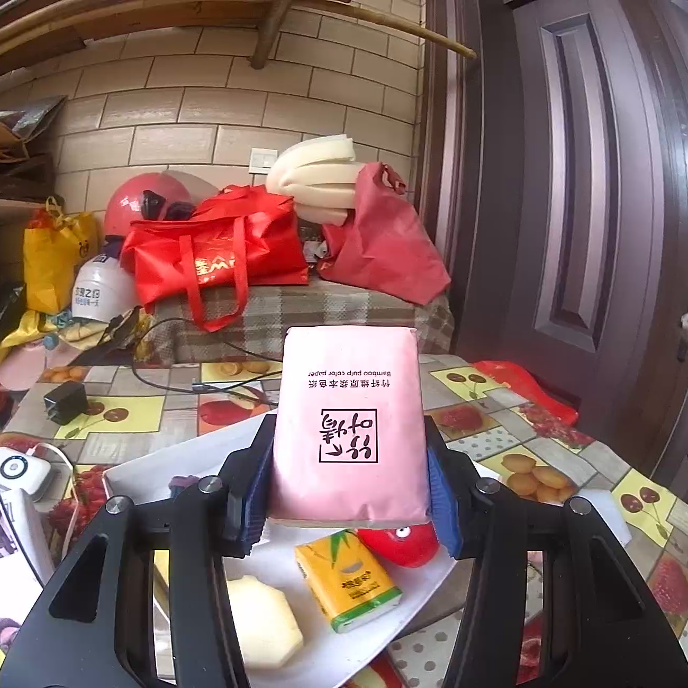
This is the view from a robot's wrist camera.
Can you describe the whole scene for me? In a cluttered room with a tiled wall, a gripper holds up a pink paper packet over a white tray containing a few small items. The tray rests on a colorful fruit-print table alongside cables and a small black adapter. Behind it, red bags, helmets and other belongings are piled up next to a dark door.
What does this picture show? A black two-fingered gripper holds a pink packet labelled as bamboo pulp paper above a white tray on a table with a fruit-patterned covering.
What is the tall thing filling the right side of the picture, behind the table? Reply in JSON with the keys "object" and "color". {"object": "paneled door", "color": "dark purplish brown"}
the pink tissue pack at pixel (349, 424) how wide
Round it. 5 centimetres.
